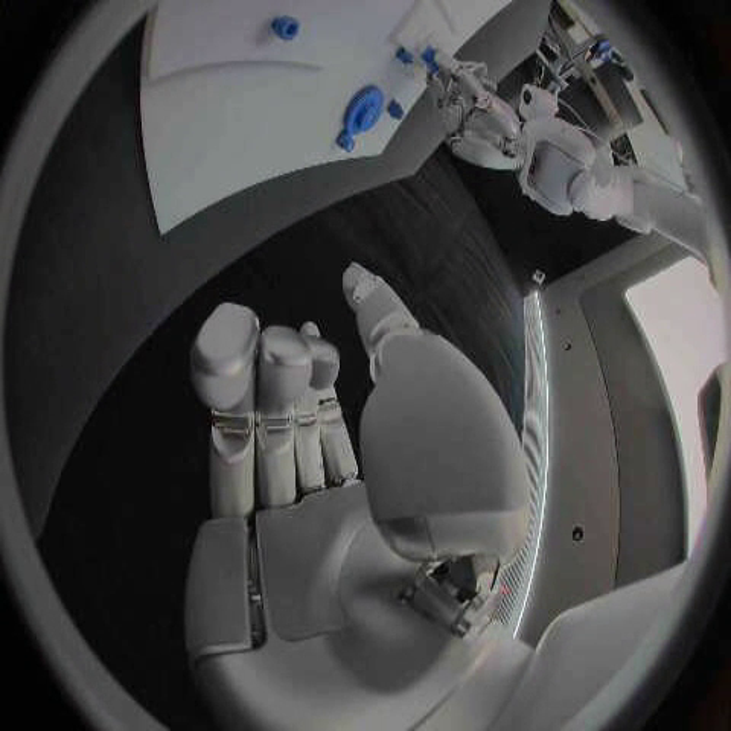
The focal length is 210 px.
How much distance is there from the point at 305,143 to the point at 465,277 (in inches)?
59.28

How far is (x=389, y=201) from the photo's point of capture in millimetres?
1096

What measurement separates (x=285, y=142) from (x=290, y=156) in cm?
2.2

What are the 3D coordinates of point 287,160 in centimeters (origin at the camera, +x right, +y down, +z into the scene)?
(-8.3, -18.7, 18.2)

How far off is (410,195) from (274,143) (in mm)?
1405

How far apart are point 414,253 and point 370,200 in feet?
1.164

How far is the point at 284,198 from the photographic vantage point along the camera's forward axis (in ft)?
0.822

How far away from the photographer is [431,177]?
4.888 ft

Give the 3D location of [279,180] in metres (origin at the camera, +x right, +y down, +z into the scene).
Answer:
(-0.104, -0.192, 0.213)

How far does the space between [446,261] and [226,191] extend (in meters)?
1.429

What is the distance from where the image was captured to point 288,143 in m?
0.162

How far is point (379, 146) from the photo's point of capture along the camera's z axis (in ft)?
1.001

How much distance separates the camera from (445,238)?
1.344 m

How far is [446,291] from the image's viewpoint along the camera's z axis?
3.955ft

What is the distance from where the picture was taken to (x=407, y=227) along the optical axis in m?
1.128

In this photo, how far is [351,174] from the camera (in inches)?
13.44

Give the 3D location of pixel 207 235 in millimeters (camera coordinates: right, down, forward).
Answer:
(-174, -119, 179)
